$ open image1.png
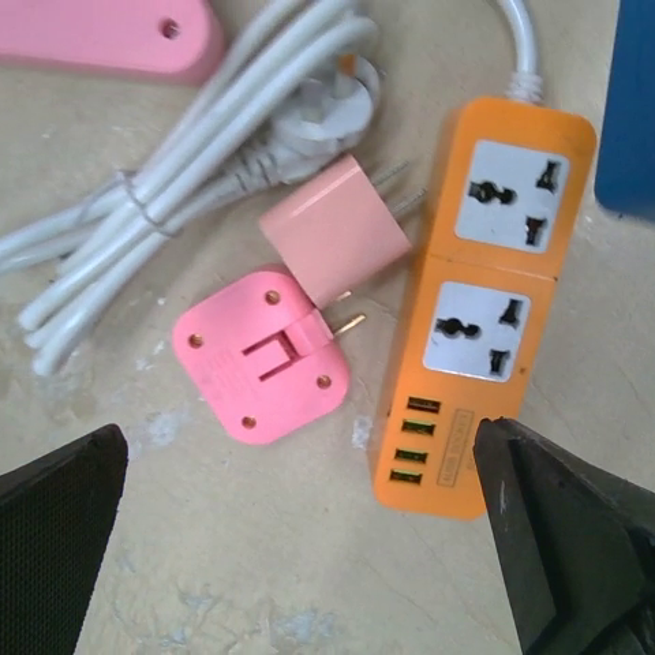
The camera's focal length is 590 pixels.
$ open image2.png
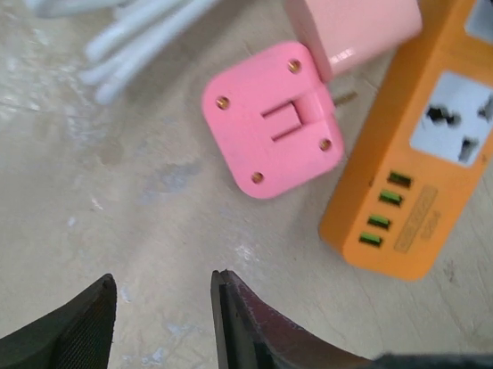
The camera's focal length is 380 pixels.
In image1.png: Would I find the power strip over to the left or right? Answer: Right
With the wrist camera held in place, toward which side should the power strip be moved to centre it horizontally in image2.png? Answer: Left
